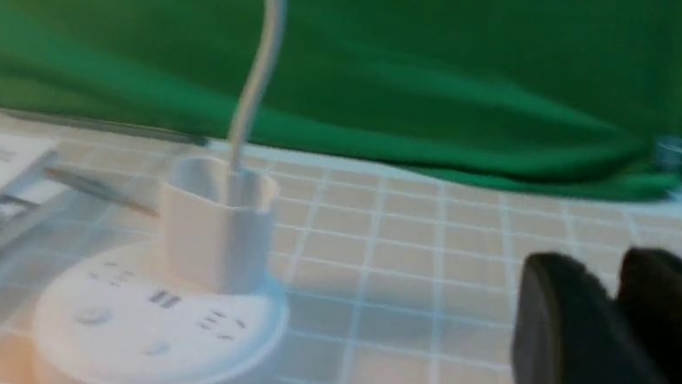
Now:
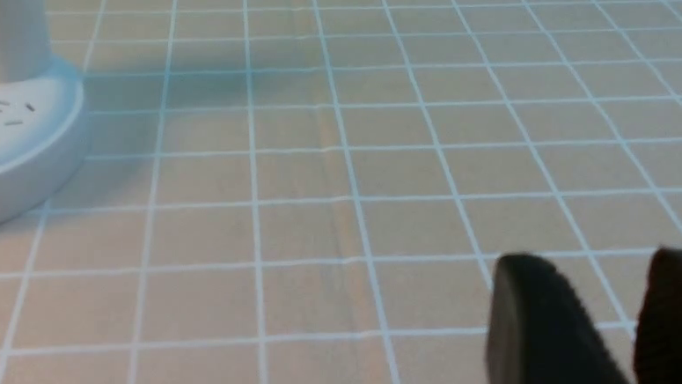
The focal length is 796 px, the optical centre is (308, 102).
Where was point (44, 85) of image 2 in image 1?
[255, 303]
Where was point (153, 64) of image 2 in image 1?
[347, 292]
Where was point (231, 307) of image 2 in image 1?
out of view
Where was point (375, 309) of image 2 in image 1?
out of view
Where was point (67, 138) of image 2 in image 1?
[267, 360]
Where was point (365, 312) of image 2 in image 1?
out of view
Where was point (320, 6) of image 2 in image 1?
[512, 259]
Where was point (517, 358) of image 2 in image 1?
on the gripper
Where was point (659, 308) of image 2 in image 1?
on the gripper
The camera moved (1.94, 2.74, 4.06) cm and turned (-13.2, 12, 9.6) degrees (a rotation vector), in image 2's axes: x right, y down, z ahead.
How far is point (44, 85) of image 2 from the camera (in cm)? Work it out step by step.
Match in image 1: (255, 303)
Lens distortion: small
Corrected for the turn = (255, 303) rotated by (13.2, -12, -9.6) degrees = (107, 139)
Disparity in x = 107 - 44 = 63 px
Pixels from centre = 107 - 308 = -201 px
Depth = (focal length · move right - pixels from centre · move ahead) / disparity = (796 · 1.94 - (-201) · 4.06) / 63 = (1544.24 - (-816.06)) / 63 = 2360.3 / 63 = 37.5 cm
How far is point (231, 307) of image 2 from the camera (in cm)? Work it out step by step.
Match in image 1: out of view, so can't triangulate
Depth ≈ 31.3 cm
